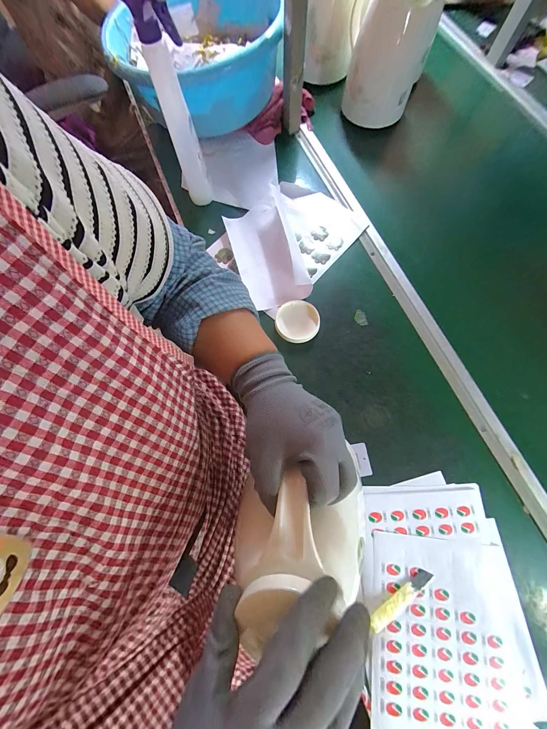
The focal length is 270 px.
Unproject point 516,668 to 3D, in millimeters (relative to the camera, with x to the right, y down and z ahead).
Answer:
(319, 399, 354)

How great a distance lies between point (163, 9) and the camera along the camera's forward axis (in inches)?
12.81

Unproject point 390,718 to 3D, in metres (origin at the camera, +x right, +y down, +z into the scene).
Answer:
(0.150, 0.453, 0.346)

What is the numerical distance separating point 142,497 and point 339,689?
0.174 metres

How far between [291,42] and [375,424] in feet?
2.201

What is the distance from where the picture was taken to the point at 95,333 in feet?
0.548

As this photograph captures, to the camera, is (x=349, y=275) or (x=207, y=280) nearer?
(x=207, y=280)

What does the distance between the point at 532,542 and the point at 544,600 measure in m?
0.070

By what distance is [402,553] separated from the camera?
39.2 centimetres

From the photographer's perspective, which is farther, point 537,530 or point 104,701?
point 537,530

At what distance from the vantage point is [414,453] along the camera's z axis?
437 millimetres

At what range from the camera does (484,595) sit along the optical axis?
1.233ft

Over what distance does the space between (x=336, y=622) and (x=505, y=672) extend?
38.3 centimetres

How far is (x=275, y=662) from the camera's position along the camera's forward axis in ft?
0.521

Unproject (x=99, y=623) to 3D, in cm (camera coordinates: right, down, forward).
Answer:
(-12.0, 17.8, 18.6)

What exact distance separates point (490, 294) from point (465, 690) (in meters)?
0.856

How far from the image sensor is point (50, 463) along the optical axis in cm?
15.3

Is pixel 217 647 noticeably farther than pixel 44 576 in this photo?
Yes

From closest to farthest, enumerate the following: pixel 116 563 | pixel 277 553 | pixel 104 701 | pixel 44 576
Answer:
pixel 44 576, pixel 116 563, pixel 277 553, pixel 104 701

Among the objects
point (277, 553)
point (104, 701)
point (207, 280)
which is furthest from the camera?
point (104, 701)

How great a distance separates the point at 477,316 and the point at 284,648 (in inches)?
38.17

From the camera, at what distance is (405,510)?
0.408 m

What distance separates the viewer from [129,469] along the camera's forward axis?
0.643 feet
